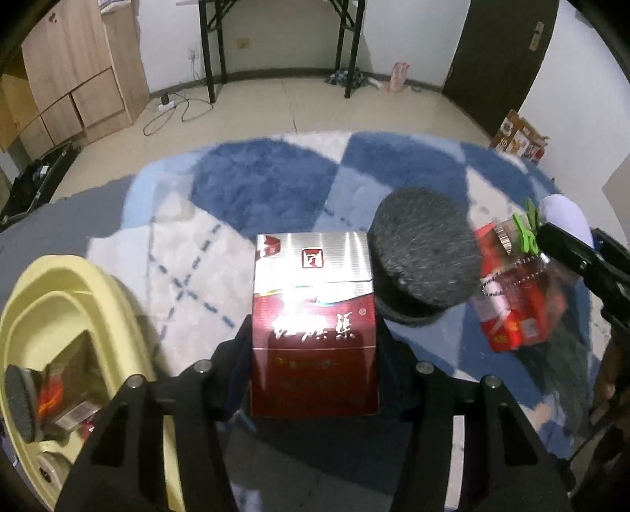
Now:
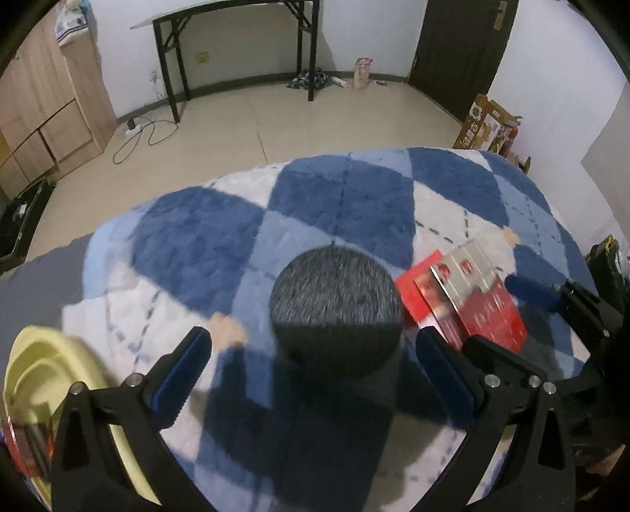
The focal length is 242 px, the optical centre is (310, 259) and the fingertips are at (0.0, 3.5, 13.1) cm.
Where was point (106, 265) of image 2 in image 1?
[156, 195]
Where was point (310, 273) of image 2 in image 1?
[409, 205]
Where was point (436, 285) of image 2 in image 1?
[499, 245]
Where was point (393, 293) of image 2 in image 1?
[473, 239]
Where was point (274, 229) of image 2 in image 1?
[349, 182]
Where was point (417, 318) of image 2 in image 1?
[483, 271]
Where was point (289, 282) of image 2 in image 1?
[391, 210]
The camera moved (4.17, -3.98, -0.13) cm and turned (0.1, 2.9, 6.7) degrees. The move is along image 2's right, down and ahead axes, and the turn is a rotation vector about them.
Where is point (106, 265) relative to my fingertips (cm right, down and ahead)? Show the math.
Same point in image 1: (156, 195)
Lens distortion: too large to triangulate
Depth ≈ 15.5 cm
Right of the camera ≈ -17.9 cm
Down from the camera ≈ 0.6 cm
From the fingertips = (right, down, depth) - fingertips = (-17.9, 0.6, 15.5) - (0.0, 3.5, 13.1) = (-17.9, -2.9, 2.4) cm
If I closed now, would that point be between the fingertips? no
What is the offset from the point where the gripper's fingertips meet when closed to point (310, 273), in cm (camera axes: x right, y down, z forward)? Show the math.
Same point in image 1: (409, 205)
Lens distortion: too large to triangulate
Depth ≈ 11.6 cm
Right of the camera = (x - centre x) * depth / focal length = (310 - 310) * 11.6 / 242 = 0.0 cm
Down from the camera = (y - centre y) * depth / focal length = (273 - 259) * 11.6 / 242 = 0.7 cm
From the fingertips = (right, down, depth) - fingertips = (0.0, 0.7, 11.6) - (0.0, 3.5, 13.1) = (0.0, -2.8, -1.5) cm
If I closed now, would that point be between the fingertips? no
